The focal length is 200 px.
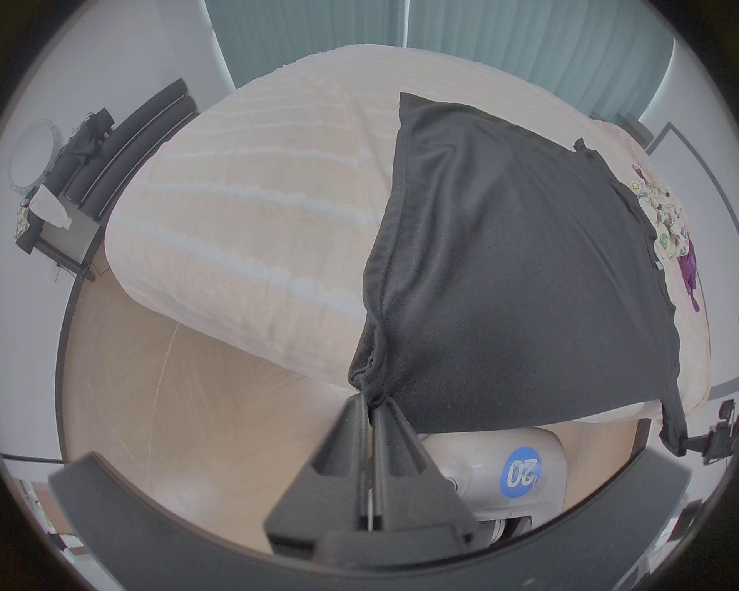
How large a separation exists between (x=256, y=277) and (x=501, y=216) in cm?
22.6

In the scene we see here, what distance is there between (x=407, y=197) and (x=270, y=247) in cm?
12.8

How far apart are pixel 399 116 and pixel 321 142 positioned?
0.13 meters

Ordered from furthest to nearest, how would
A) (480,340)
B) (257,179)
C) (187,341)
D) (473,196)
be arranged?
(187,341), (257,179), (473,196), (480,340)

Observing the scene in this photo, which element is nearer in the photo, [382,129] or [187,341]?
[382,129]

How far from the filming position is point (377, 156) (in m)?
0.20

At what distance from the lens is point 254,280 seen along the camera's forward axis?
0.15m

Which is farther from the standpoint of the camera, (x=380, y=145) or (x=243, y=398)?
(x=243, y=398)

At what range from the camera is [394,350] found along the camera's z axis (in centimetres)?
12.2

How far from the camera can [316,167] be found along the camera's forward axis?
0.638ft

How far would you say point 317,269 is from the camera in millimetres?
153

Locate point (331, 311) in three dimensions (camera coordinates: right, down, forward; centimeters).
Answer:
(-2.8, 1.1, 14.6)

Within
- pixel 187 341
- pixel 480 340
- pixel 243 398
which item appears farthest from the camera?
pixel 187 341

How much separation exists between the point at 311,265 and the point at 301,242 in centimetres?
2.4

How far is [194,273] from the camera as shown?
0.530ft

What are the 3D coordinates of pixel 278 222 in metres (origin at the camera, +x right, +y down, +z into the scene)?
(-0.083, -0.067, 0.169)

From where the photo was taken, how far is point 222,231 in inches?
6.59

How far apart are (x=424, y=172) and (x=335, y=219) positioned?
0.10 m

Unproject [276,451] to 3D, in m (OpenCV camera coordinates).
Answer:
(-0.271, 0.458, 0.461)

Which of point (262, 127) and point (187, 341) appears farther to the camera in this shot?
point (187, 341)

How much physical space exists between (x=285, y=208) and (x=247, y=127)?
10.20 inches

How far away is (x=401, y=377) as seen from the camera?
118 millimetres

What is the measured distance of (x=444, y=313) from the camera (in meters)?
0.14
